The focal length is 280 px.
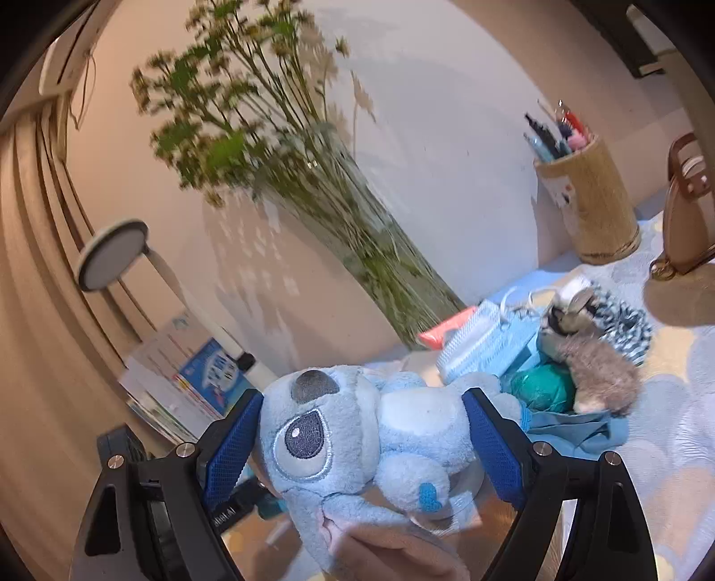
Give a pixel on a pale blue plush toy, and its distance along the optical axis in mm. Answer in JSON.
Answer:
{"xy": [358, 429], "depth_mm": 91}

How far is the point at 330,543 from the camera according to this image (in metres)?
0.071

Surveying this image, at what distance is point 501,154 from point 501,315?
209 millimetres

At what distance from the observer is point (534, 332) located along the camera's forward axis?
0.160 meters

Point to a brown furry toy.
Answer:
(599, 376)

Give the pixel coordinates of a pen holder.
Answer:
(586, 201)

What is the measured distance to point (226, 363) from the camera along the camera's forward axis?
1.661 ft

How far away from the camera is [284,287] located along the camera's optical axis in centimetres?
44.5

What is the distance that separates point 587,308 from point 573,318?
1.1cm

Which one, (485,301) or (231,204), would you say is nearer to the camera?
(485,301)

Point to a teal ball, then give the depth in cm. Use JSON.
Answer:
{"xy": [543, 387], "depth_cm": 13.1}

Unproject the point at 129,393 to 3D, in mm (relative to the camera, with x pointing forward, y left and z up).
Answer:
(386, 446, -151)

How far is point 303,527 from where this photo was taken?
2.91 inches

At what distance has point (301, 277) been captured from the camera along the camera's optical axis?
42.5 cm

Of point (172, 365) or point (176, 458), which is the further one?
point (172, 365)

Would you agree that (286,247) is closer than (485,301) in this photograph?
No

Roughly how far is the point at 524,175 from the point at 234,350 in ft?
1.748

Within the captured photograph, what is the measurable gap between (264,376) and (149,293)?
462mm

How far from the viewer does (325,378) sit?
101mm

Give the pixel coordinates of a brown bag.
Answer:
(688,210)

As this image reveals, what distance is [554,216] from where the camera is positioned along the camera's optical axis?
0.261m

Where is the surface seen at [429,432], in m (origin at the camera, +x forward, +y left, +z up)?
(0.092, -0.026, -0.042)
